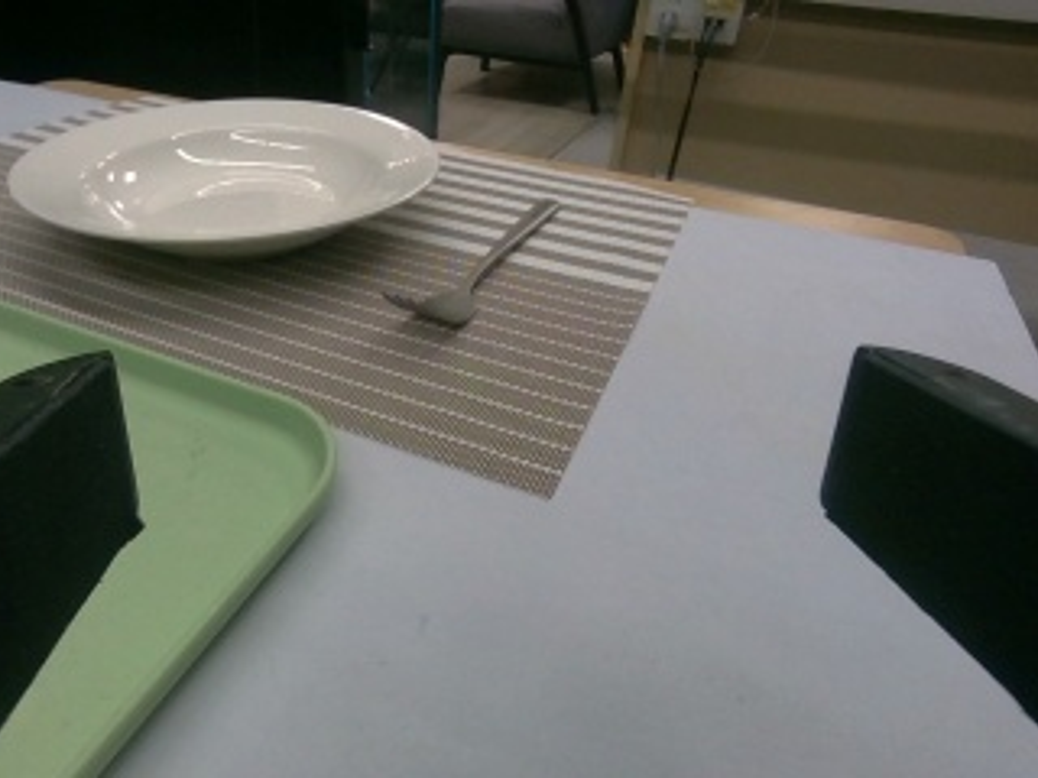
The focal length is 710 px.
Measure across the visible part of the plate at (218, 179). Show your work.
Real span ~ 20.0 cm
Edges: (11, 179), (429, 179)
Span in the image = 429 - 11 = 418 px
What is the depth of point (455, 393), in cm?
26.4
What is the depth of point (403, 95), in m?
1.986
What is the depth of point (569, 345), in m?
0.294
